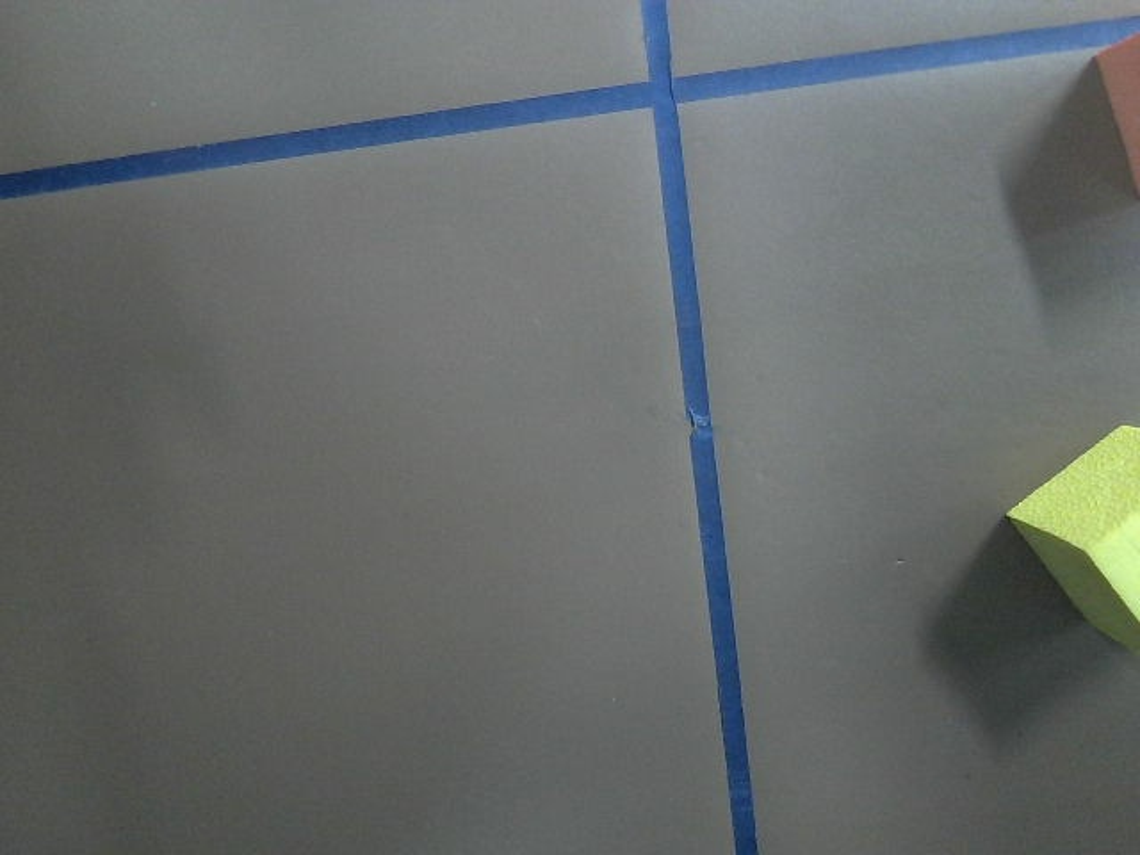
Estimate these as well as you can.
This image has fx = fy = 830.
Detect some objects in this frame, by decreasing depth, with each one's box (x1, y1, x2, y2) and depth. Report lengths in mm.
1. red block: [1095, 34, 1140, 194]; 313 mm
2. yellow foam cube: [1008, 426, 1140, 652]; 305 mm

